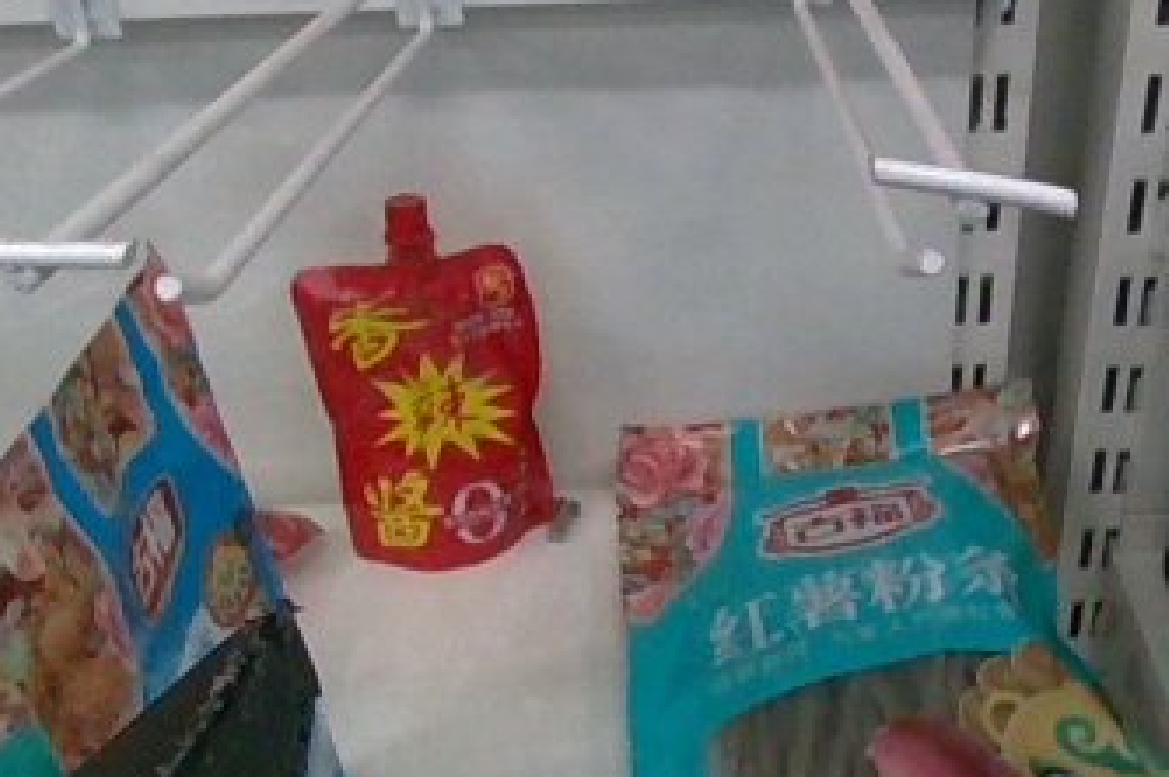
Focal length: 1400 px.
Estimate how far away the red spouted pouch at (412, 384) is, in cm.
59.8
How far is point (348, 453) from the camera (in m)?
0.61
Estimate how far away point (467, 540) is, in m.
0.64
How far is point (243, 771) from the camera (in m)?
0.09
